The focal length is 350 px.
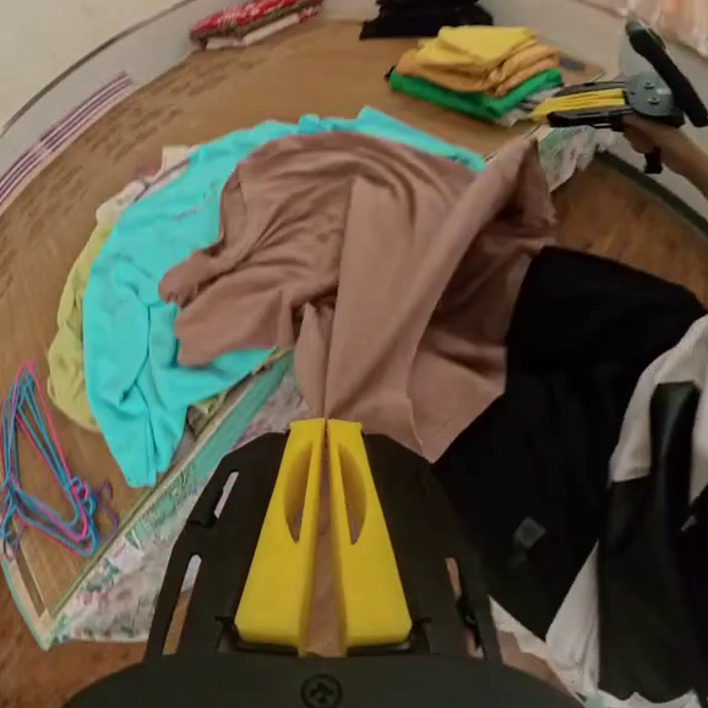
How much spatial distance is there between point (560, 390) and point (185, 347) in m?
0.457

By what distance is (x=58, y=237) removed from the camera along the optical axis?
2.691 ft

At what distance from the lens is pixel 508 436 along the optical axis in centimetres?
31.0

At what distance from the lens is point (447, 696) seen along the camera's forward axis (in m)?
0.035

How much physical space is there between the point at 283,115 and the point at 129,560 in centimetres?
104.1

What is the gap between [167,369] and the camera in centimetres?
41.7

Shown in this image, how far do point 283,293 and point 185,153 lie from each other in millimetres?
584

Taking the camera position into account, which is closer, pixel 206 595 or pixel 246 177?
pixel 206 595

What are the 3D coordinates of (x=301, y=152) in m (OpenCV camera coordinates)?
(-0.087, -0.369, 0.581)

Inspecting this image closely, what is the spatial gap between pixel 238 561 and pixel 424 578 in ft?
0.138

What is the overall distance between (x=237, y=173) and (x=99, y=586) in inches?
29.28

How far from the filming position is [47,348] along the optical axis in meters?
0.594

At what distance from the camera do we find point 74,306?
1.907 ft

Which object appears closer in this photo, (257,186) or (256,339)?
(256,339)

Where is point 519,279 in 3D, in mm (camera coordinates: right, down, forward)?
(203, -97, 403)

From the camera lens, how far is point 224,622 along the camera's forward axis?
0.168ft

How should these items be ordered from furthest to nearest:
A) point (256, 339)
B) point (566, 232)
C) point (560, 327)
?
point (566, 232) → point (256, 339) → point (560, 327)

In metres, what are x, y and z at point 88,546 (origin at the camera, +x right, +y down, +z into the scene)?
(-0.405, 0.273, 0.369)

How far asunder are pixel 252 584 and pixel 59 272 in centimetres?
104.7

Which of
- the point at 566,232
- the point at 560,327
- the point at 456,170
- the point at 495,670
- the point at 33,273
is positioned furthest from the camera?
the point at 566,232

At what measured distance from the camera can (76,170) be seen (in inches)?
41.10

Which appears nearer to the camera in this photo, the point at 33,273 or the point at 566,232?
the point at 33,273

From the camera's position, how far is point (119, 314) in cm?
52.2
